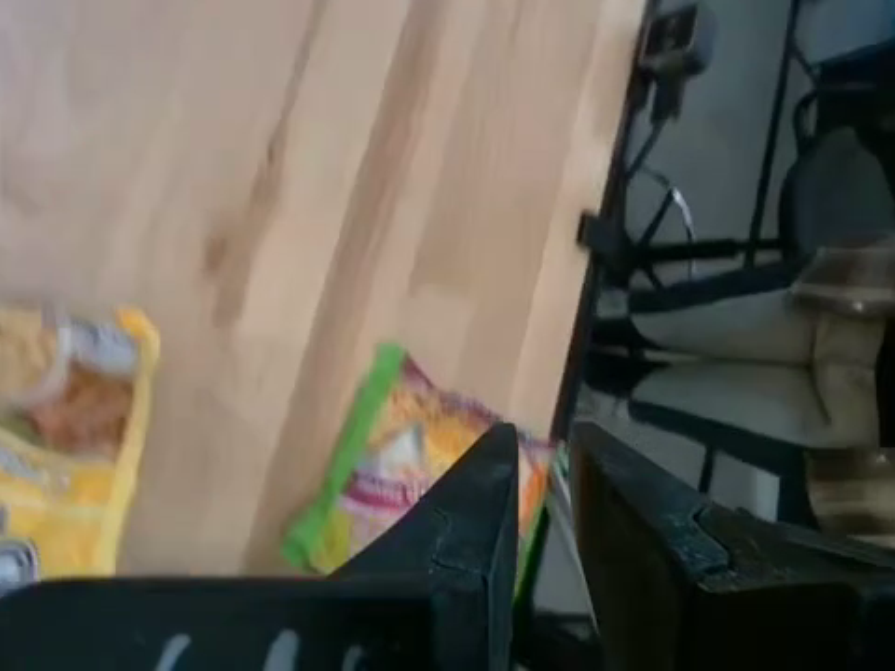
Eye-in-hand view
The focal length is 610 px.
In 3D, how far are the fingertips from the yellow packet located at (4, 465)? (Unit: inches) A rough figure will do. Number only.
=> 8
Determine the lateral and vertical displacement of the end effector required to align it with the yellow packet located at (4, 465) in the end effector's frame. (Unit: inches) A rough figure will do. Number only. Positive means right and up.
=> [-7, -2]
